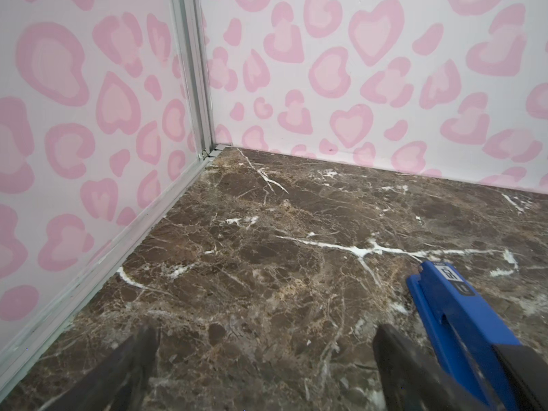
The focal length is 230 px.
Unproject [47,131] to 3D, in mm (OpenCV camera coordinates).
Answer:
(-238, -73, 230)

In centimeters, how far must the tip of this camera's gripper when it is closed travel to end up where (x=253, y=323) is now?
12.7

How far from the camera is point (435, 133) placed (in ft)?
1.324

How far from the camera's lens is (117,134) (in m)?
0.310

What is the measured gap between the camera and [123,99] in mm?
309

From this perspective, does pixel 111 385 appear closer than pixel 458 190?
Yes

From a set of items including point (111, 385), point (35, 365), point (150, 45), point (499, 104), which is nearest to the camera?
point (111, 385)

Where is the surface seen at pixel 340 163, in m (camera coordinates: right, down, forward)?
(0.122, -0.072, 0.432)

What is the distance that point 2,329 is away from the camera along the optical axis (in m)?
0.217

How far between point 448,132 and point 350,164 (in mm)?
159

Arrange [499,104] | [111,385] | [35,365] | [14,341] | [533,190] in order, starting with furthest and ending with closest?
[533,190] → [499,104] → [14,341] → [35,365] → [111,385]

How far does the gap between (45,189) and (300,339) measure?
299mm

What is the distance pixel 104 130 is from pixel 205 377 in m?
0.297

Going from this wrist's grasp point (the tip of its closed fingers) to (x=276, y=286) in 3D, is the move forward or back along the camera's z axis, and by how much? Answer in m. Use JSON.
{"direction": "forward", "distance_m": 0.144}

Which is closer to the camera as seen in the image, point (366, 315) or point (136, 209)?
point (366, 315)

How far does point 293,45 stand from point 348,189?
241 millimetres

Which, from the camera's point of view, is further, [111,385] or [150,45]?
[150,45]

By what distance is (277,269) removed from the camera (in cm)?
25.4

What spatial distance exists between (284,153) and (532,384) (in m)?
0.414

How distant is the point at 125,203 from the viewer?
344 millimetres

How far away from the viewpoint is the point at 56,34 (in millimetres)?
224

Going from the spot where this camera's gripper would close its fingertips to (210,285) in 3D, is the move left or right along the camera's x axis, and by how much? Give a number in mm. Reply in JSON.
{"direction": "left", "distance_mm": 61}

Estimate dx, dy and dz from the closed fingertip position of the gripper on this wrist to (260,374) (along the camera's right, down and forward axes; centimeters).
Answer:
(-0.6, 7.3, 8.7)

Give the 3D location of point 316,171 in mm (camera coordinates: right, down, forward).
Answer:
(73, -55, 407)

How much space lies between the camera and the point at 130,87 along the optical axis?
1.038 ft

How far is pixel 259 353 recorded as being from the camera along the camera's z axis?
0.192 metres

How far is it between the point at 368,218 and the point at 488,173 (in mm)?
270
